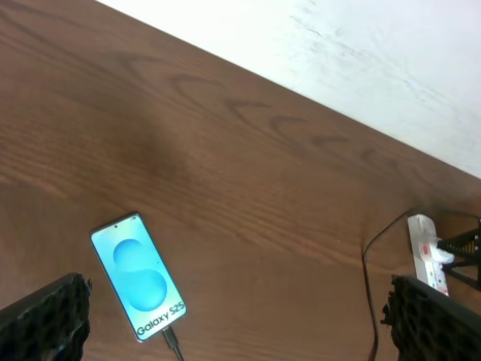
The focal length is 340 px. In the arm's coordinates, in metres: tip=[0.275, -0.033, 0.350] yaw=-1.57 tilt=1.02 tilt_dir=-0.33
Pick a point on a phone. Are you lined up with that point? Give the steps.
Phone: at (130, 259)
Spot straight below the gripper: (86, 334)
Error right in the picture ≈ 0.034 m
Error up in the picture ≈ 0.088 m
Picture right, in the arm's axes = (cos(yaw), sin(yaw)) = (cos(-1.57), sin(-1.57)) = (0.001, -1.000)
Picture up, in the arm's axes = (-sin(yaw), cos(yaw)) = (1.000, 0.001)
Move = error right × picture right + error up × picture up = 0.034 × (0.001, -1.000) + 0.088 × (1.000, 0.001) = (0.088, -0.034) m
Goal = tip + move = (0.275, -0.033) + (0.088, -0.034) = (0.363, -0.067) m
Length of the move = √(0.088² + (-0.034)²) = 0.094 m
Lined up (within 0.02 m)? 0.094 ≥ 0.02, so no
